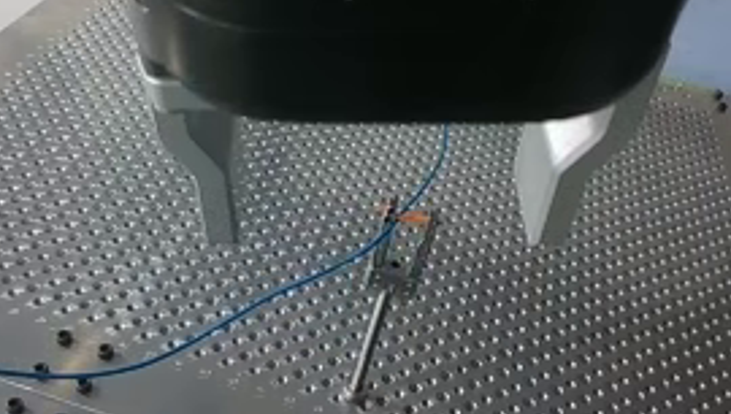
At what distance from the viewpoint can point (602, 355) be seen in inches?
25.54

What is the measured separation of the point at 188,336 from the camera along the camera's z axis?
1.889ft

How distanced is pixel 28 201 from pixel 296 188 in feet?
0.737

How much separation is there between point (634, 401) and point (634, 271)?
0.152m

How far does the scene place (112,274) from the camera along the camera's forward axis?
1.988 ft

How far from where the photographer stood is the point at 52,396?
0.514 metres

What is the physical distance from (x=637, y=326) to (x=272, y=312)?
0.982 ft

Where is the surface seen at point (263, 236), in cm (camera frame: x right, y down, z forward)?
(-8.4, 2.5, 67.3)

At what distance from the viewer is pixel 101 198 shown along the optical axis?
66.7 cm

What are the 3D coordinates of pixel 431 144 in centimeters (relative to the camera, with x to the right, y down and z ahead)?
(6.7, -6.3, 83.1)

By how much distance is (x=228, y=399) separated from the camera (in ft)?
1.781

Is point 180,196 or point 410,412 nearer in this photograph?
point 410,412

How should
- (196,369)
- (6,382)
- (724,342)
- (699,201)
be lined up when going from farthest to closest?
(699,201) → (724,342) → (196,369) → (6,382)

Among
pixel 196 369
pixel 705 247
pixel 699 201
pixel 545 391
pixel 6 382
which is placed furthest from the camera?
pixel 699 201

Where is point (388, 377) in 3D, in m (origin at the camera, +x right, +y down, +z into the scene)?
(0.016, 0.121, 0.586)

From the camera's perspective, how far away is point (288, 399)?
554 millimetres

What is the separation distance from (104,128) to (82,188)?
89mm

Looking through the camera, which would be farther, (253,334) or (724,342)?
(724,342)

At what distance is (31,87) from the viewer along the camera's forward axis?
2.513ft

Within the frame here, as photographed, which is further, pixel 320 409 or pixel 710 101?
pixel 710 101

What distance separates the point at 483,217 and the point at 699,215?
0.770 ft

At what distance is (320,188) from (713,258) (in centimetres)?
36.8

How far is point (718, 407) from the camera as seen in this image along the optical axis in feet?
2.074
